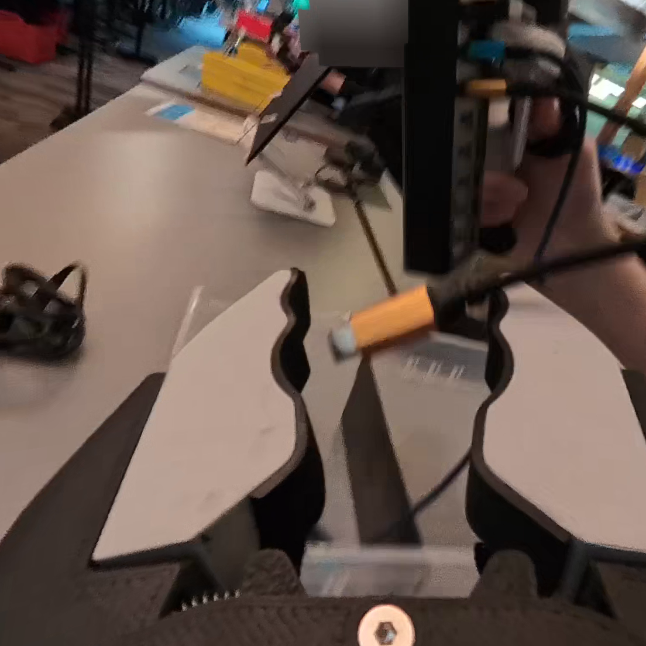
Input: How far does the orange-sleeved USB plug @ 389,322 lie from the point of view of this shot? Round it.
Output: Around 0.12 m.
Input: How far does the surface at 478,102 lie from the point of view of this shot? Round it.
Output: Around 0.20 m.
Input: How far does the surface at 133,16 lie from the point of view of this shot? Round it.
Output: Around 5.24 m.
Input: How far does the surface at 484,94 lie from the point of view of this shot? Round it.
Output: Around 0.18 m.
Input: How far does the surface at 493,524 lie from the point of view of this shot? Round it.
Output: Around 0.07 m.
